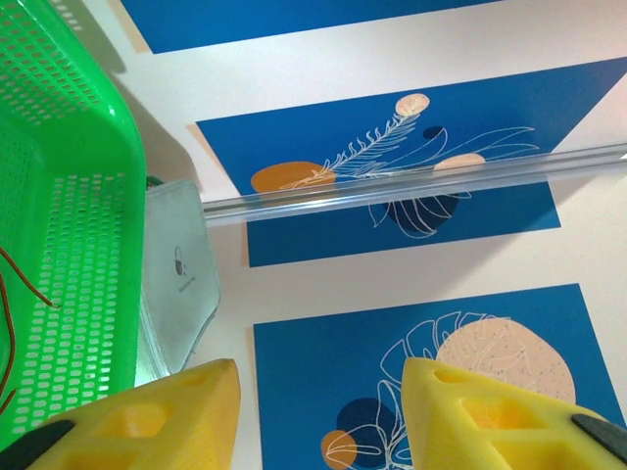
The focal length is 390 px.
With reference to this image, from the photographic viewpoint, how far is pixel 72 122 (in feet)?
1.247

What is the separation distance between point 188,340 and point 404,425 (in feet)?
1.321

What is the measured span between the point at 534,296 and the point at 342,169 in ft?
1.405

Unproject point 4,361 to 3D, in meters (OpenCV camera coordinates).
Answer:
(-0.258, 0.106, 0.318)

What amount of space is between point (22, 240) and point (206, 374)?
0.367 meters

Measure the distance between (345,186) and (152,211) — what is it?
411mm

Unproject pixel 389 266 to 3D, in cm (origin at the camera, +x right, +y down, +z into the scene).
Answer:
(14.6, 6.3, 74.7)

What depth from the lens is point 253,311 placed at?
0.736 m

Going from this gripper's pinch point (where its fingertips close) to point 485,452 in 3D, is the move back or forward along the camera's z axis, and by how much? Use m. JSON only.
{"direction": "back", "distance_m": 0.038}

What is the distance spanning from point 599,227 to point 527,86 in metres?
0.375

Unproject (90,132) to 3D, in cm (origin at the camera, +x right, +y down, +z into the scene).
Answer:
(-22.8, -10.4, 39.0)

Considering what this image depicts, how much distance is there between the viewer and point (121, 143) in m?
0.402

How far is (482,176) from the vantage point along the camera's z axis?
2.499ft

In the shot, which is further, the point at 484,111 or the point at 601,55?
the point at 484,111

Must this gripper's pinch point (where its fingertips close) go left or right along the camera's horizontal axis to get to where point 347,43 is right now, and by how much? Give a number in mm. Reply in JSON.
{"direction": "right", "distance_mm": 36}

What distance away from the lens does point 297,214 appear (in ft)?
2.592

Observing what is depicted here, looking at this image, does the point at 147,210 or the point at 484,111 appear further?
the point at 484,111

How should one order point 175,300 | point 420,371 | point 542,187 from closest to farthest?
point 420,371 → point 175,300 → point 542,187

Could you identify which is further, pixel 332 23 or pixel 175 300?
pixel 175 300

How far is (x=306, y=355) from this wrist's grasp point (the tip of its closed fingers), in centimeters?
64.0

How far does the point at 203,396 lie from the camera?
0.239ft

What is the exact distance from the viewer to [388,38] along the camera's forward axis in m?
0.434

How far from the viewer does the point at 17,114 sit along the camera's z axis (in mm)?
355

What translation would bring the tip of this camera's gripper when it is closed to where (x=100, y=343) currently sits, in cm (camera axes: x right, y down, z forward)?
(-19.1, 6.2, 24.6)

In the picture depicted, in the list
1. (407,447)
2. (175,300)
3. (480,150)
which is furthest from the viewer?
(480,150)

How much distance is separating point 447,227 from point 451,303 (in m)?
0.149

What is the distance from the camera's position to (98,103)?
37.2cm
